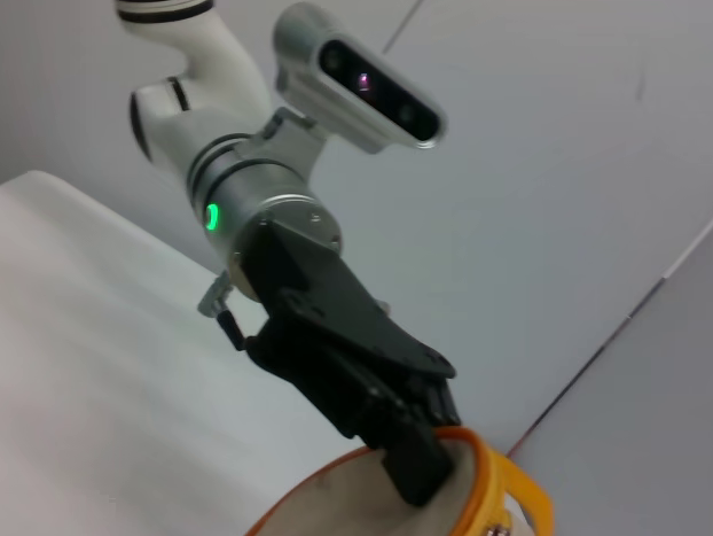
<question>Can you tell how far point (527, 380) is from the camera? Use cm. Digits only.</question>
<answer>83.6</answer>
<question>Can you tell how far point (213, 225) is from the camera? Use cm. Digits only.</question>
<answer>34.3</answer>
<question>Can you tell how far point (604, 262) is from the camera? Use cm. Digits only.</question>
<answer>79.3</answer>
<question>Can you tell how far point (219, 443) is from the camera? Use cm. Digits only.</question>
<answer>48.9</answer>
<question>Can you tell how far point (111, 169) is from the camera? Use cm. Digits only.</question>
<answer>73.2</answer>
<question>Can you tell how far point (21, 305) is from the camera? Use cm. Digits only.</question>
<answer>47.6</answer>
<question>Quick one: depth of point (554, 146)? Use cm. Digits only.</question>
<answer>75.3</answer>
